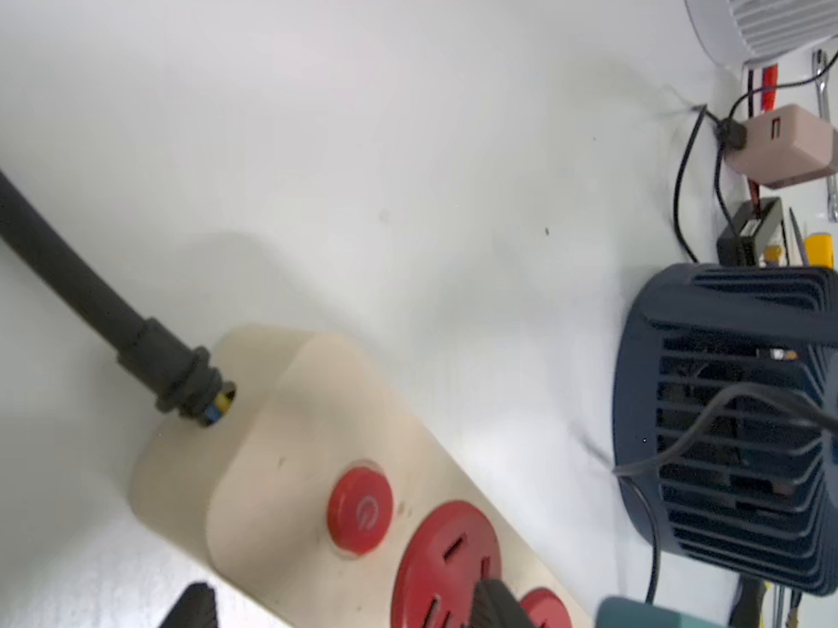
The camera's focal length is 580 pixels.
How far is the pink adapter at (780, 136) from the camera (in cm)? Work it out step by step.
Real span ≈ 4.5 cm
Opposite edges: (773, 109), (793, 185)
Span in pixels = √((793 - 773)² + (185 - 109)²) = 79 px
Depth = focal length · real span / span in pixels = 580 · 4.5 / 79 = 33.0 cm
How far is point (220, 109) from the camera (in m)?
0.13
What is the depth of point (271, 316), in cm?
13.3
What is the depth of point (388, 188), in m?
0.16
